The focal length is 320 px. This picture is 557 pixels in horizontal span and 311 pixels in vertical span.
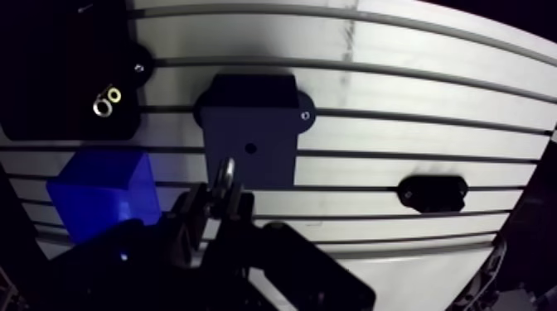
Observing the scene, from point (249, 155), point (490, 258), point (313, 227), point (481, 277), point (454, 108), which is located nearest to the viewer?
point (249, 155)

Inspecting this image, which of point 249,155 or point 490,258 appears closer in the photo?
point 249,155

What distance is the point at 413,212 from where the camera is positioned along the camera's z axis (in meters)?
0.399

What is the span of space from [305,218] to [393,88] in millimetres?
198

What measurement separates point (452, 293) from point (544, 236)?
263.2 cm

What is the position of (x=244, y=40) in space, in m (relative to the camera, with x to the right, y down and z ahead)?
(-0.028, -0.110, 0.267)

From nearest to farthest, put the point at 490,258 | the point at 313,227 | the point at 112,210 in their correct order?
the point at 112,210 → the point at 313,227 → the point at 490,258

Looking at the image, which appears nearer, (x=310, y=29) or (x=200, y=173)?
(x=310, y=29)

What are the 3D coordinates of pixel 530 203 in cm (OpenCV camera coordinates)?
(190.3, 29.8, 179.5)

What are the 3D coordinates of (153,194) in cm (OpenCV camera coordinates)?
(-14.5, 3.7, 35.8)

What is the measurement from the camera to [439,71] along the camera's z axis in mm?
281

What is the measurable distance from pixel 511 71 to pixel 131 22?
0.402 m

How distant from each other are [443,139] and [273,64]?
210mm

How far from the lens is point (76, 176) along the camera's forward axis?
28.1cm

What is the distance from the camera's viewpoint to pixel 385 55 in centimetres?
27.3

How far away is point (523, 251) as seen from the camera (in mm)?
2137

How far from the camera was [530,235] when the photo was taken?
6.625ft

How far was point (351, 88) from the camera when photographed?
296mm

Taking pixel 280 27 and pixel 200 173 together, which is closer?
pixel 280 27

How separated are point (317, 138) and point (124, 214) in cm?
21.2

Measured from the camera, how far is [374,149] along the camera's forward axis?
0.337 metres

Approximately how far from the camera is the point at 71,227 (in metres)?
0.302

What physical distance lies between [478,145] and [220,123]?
0.309m
